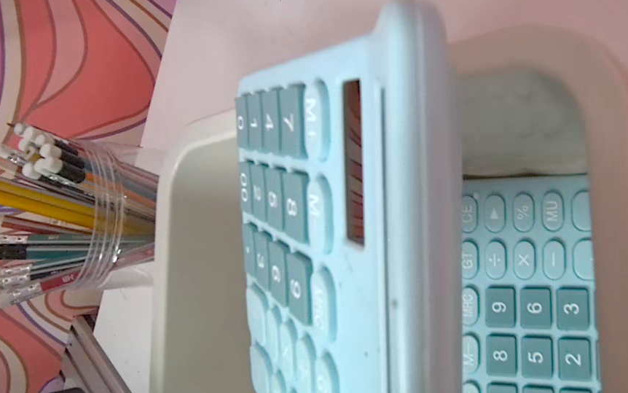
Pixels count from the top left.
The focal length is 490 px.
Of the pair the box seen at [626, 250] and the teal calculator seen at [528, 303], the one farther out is the teal calculator.
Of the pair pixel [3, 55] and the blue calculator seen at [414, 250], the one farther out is pixel [3, 55].
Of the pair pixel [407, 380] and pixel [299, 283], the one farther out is pixel [299, 283].
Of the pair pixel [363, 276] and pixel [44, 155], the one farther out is pixel [44, 155].
